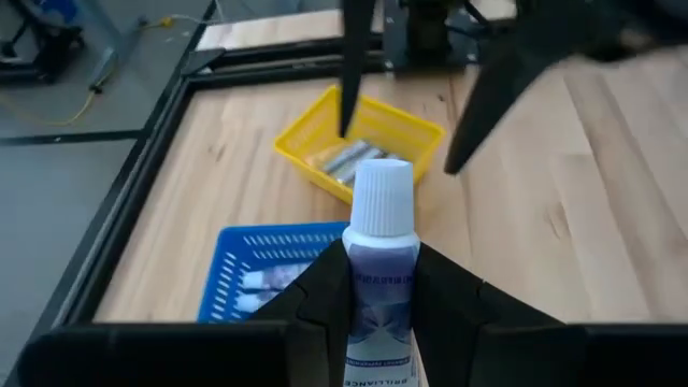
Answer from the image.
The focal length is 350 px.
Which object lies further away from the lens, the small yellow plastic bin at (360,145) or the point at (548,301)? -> The small yellow plastic bin at (360,145) is the farther one.
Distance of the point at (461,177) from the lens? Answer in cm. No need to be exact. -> The camera is 38 centimetres from the point at (461,177).
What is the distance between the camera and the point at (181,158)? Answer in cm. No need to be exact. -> Roughly 47 centimetres from the viewpoint.
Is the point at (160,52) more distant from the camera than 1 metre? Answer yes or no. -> yes
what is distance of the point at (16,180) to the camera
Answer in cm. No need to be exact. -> Depth: 184 centimetres.
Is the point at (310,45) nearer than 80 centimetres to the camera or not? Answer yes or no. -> yes
